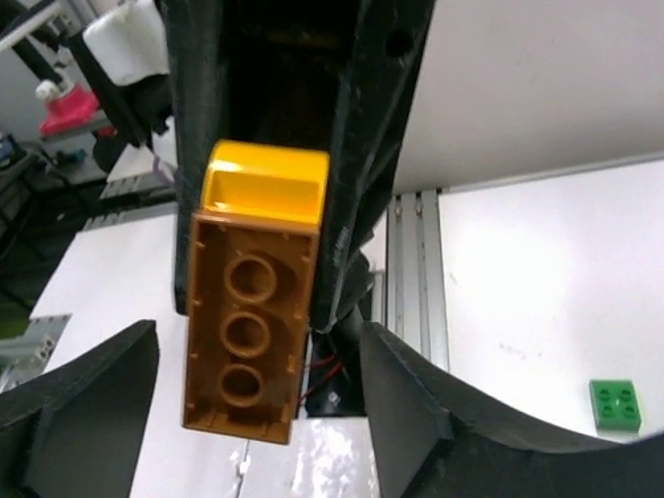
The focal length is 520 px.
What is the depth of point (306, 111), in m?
0.189
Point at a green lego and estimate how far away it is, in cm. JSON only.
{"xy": [612, 398], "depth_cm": 45.6}
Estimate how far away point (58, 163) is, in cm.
268.7
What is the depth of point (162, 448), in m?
0.609
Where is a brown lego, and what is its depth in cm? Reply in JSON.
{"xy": [253, 262], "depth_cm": 13.7}
